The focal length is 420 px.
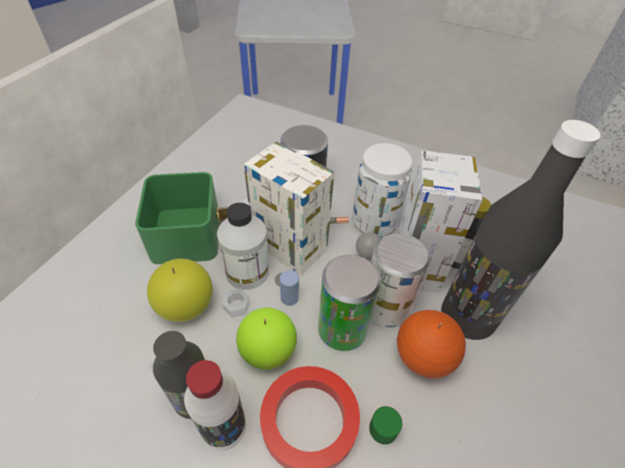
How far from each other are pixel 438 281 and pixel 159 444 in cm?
39.6

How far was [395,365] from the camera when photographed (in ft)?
1.74

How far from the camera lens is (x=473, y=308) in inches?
20.09

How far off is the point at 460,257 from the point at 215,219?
36.4 centimetres

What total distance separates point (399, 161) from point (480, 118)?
165.3 cm

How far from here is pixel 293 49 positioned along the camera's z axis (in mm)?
2423

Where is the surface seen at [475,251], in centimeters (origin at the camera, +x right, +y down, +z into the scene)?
(18.1, 2.0, 47.1)

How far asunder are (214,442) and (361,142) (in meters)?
0.59

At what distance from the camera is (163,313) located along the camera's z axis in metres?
0.52

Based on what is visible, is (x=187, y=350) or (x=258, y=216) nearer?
(x=187, y=350)

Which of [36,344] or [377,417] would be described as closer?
[377,417]

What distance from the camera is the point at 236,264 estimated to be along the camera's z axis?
55.2 cm

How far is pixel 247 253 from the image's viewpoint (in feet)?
1.76

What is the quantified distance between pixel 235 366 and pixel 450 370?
255 millimetres

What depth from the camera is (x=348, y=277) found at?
466 mm

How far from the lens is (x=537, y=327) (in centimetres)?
57.1

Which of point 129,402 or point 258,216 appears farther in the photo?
point 258,216

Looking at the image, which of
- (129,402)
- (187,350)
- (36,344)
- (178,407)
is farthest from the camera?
(36,344)

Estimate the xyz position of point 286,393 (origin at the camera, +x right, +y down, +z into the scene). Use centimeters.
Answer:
(-3.0, 18.5, 48.9)

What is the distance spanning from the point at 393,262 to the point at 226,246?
0.21 m

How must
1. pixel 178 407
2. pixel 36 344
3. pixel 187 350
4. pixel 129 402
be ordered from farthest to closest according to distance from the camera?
pixel 36 344, pixel 129 402, pixel 178 407, pixel 187 350

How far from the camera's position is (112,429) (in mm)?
469

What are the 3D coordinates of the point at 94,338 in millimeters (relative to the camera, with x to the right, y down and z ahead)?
(-278, 133, 540)
